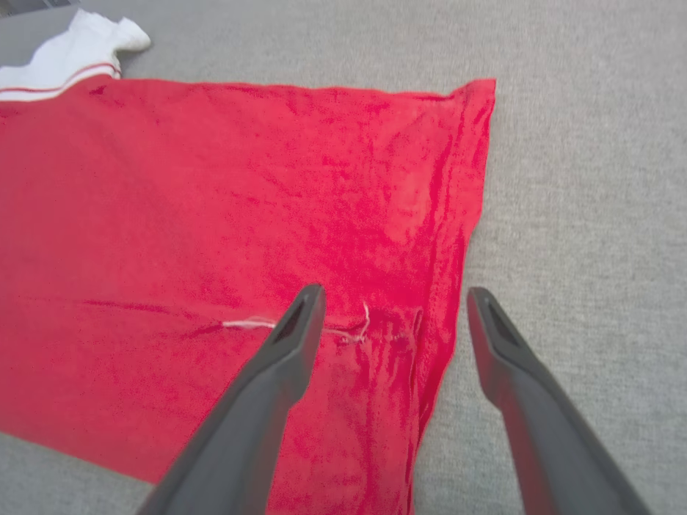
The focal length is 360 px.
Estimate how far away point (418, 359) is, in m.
0.15
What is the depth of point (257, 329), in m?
0.17
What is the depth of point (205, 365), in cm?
16.9
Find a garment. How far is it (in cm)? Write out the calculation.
Position in the image: (244, 199)
Opposite edges: (149, 481), (213, 83)
Size in pixels = √((213 − 149)² + (481 − 83)²) = 403 px
Real size ≈ 23.8 cm
Depth = focal length × real size / size in pixels = 360 × 23.8 / 403 = 21.3 cm
